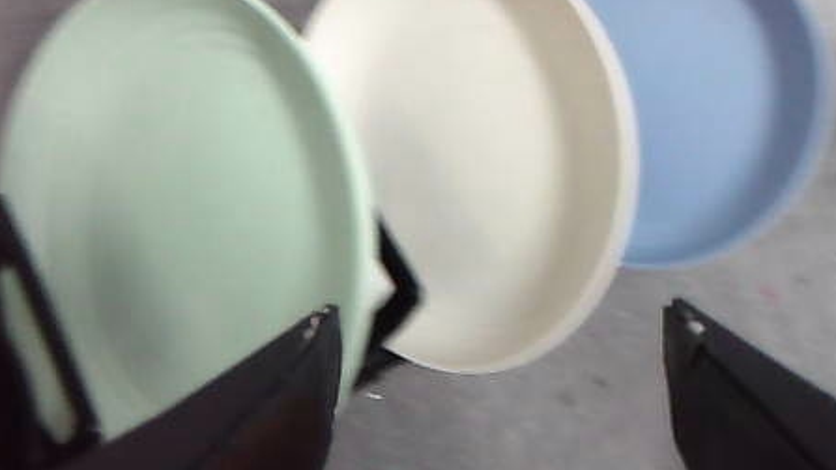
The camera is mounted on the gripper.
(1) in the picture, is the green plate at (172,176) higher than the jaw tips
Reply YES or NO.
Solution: YES
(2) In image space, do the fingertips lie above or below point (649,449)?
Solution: above
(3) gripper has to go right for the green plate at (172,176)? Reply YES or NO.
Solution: NO
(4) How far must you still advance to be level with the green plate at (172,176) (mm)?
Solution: 210 mm
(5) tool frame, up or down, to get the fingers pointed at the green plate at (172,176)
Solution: down
